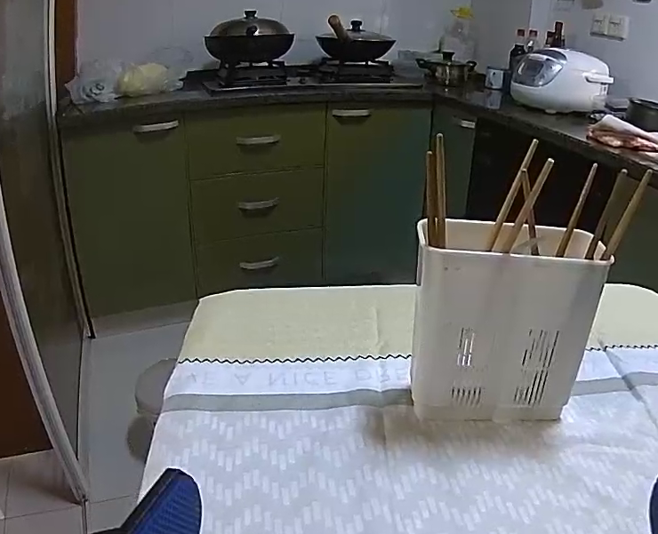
Judging by depth only, is point (378, 430) nearer to the viewer than point (168, 134)? (Y/N)
=> Y
I'd like the distance from the camera to point (108, 269). [inches]
=> Roughly 70.1 in
Find the white slotted utensil holder. Give the pixel, then the depth in inches. (Use "n/a" if it's out of view.)
=> (508, 324), 15.3 in
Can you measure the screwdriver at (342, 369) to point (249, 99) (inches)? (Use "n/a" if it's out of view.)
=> n/a
